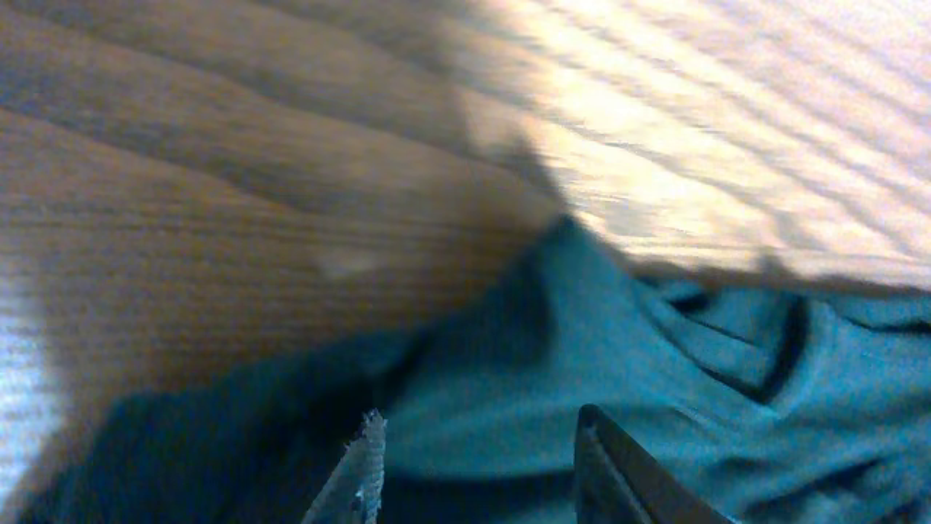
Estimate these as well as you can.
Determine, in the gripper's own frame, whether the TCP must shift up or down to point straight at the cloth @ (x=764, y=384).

Down.

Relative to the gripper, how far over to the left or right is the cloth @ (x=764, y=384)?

Right 0.114 meters.

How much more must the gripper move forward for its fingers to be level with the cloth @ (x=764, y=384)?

About 0.071 meters.

